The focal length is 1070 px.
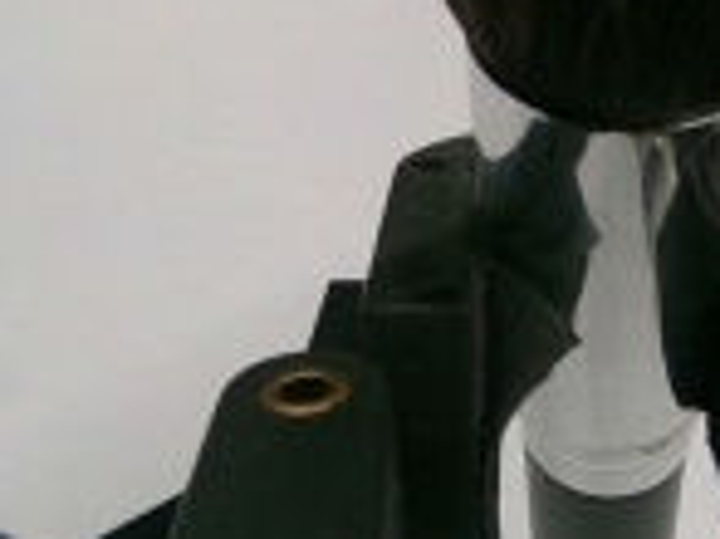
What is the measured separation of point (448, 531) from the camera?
8.2 cm

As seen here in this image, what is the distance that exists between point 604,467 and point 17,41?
0.292 metres

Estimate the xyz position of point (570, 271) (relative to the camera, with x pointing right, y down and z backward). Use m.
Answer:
(0.017, 0.000, -0.083)

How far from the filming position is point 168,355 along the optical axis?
27.7 centimetres

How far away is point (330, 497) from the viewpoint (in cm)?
6.3

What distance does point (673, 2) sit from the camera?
2.49 inches

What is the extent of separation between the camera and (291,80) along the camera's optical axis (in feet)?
1.146

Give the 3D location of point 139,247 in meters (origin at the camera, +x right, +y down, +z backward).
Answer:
(-0.058, -0.007, -0.298)

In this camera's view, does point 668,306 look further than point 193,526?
Yes

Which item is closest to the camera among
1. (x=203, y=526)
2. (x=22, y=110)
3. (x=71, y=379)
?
(x=203, y=526)

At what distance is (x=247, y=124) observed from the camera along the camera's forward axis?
0.334 m

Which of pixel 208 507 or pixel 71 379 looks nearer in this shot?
pixel 208 507

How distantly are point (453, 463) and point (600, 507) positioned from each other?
32mm

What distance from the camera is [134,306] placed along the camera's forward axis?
0.937 ft

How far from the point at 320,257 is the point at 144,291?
0.048m

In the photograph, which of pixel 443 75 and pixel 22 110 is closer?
pixel 22 110

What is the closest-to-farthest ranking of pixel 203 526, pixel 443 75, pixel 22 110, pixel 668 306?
pixel 203 526, pixel 668 306, pixel 22 110, pixel 443 75

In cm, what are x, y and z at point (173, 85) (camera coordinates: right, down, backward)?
(-5.7, -5.8, -34.0)

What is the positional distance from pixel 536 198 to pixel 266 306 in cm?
21.5

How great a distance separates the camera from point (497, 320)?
87 mm

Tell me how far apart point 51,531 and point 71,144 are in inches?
4.72

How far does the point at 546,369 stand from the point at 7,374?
20.5cm

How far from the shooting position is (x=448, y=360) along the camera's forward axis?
0.253ft
